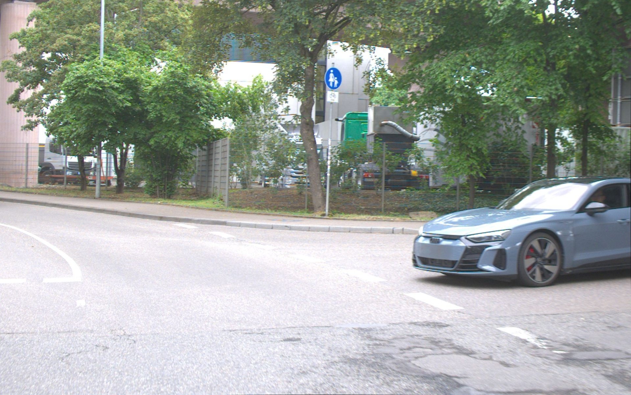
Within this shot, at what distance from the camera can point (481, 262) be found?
14.3 meters

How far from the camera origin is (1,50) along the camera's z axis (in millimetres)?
58428

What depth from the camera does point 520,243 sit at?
46.4 ft

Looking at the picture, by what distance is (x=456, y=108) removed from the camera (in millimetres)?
29856

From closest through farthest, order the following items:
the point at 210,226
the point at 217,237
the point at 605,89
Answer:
the point at 217,237, the point at 210,226, the point at 605,89

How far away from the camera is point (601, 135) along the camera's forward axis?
114ft

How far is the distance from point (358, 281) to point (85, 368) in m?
7.00

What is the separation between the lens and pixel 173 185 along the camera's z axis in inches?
1648

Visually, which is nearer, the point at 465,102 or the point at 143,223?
the point at 143,223

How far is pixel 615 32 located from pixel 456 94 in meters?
4.65

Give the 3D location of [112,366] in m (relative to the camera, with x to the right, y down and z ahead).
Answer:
(-1.57, 1.34, 8.82)

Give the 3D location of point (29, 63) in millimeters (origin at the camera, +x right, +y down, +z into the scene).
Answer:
(-11834, -5352, 46869)

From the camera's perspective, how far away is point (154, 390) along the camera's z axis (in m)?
7.94

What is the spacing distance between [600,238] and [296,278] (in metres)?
4.22

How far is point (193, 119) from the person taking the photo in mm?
39598

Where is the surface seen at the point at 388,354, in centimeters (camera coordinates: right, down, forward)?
(63, 134, 944)

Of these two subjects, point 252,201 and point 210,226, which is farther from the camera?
point 252,201

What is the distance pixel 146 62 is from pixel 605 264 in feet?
97.9

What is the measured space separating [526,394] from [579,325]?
358 cm

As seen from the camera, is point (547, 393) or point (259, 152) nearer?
point (547, 393)

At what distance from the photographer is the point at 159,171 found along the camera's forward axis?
4183 centimetres

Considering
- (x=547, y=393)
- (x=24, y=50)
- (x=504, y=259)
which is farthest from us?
(x=24, y=50)

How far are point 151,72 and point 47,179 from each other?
55.4ft
